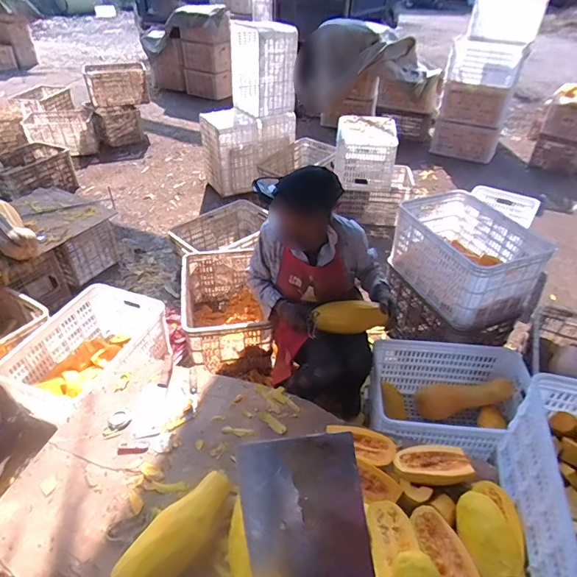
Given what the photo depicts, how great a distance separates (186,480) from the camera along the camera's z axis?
109.6cm

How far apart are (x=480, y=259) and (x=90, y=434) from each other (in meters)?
1.703

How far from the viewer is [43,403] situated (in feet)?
4.586

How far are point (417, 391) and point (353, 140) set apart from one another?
1.429 meters

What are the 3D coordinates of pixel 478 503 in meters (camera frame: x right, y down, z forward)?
(0.461, 0.521, 0.995)

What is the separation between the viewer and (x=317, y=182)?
4.099 ft

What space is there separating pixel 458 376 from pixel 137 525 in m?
1.237

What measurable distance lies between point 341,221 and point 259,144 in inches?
60.57

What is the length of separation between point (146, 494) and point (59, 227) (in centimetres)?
136.5

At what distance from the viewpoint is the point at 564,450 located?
99.5 cm

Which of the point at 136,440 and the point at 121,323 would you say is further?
the point at 121,323

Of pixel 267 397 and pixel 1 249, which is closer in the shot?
pixel 267 397

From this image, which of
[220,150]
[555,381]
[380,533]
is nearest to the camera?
[380,533]

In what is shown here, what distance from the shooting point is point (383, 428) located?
129.0cm

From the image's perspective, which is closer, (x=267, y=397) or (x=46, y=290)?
(x=267, y=397)

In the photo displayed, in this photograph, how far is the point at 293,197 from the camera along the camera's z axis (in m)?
1.257

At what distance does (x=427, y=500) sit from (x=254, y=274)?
91.4cm

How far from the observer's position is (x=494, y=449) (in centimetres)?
128.7

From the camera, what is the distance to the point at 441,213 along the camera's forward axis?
1.911m

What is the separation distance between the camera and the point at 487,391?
1.606 m

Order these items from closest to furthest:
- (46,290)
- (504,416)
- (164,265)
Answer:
(504,416) < (46,290) < (164,265)

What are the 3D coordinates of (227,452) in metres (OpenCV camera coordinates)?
(-0.173, 0.462, 1.159)

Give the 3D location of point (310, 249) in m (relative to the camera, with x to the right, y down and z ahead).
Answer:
(0.075, -0.129, 1.367)
